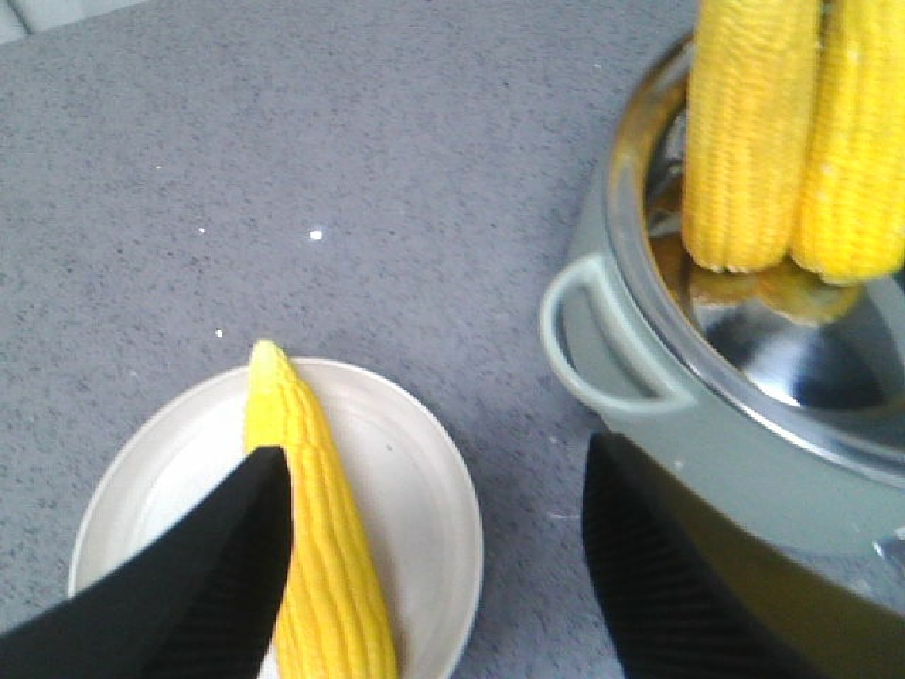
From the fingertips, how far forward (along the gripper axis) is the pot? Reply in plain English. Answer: Around 11.4 cm to go.
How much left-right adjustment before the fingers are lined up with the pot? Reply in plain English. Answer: Looks like 11.8 cm right.
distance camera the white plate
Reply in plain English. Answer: 36.4 cm or so.
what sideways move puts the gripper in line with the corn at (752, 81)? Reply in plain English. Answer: My estimate is 12.8 cm right.
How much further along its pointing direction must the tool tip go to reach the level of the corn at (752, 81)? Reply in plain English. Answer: About 19.1 cm, forward only.
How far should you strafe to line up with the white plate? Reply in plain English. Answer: Probably 1.1 cm left.
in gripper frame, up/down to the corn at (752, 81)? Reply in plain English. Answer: You need 5.2 cm up.
